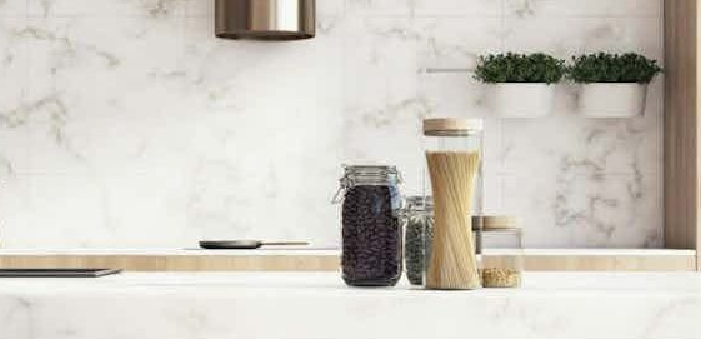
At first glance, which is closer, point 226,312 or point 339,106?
point 226,312

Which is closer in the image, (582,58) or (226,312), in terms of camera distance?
(226,312)

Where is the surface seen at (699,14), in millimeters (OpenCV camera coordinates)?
(1046, -465, 4209)

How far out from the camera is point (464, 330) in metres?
2.38

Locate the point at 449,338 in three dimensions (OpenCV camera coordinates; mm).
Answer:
(166, 284, 2377)

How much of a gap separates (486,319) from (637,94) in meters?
2.31

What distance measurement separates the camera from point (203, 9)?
15.3ft

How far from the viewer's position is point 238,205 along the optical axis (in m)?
4.71

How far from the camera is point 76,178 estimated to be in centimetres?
469

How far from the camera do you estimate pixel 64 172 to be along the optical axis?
4685 millimetres

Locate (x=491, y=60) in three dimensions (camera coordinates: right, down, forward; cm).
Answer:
(46, -35, 453)

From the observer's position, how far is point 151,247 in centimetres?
464

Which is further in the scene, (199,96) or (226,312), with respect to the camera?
(199,96)

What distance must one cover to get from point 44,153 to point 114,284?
2.12 metres

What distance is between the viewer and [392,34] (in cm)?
468

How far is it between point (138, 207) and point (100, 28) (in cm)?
61

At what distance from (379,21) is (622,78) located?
821 mm

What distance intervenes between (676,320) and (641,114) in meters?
2.28

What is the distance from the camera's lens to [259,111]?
4705mm

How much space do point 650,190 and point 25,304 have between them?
2807 mm

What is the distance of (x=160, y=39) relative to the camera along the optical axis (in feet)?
15.4
